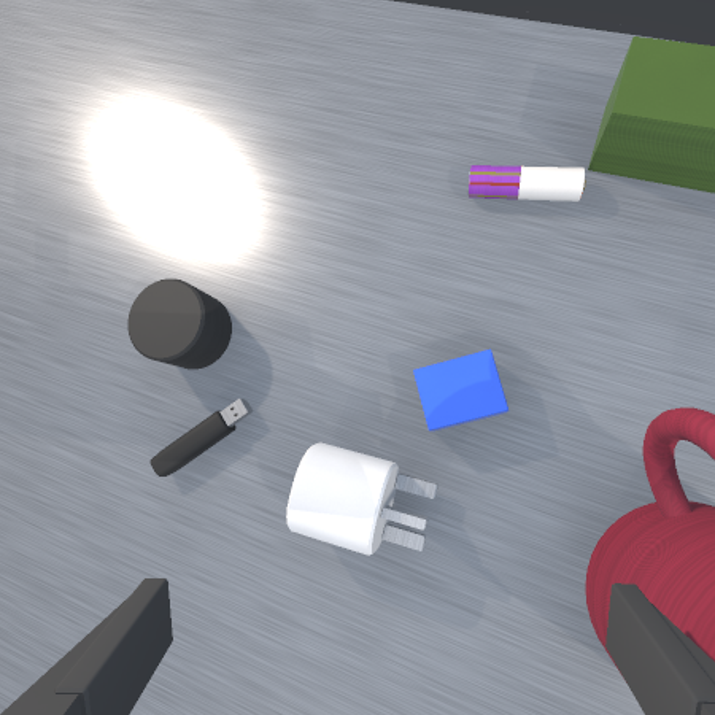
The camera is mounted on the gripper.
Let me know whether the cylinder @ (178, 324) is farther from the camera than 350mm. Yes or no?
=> No.
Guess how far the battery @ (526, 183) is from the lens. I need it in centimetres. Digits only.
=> 21.8
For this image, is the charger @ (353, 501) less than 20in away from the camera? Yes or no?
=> Yes.
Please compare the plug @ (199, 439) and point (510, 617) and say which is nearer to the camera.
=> point (510, 617)
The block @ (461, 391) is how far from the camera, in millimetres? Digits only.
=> 203
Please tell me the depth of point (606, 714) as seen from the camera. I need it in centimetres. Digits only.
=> 18.9
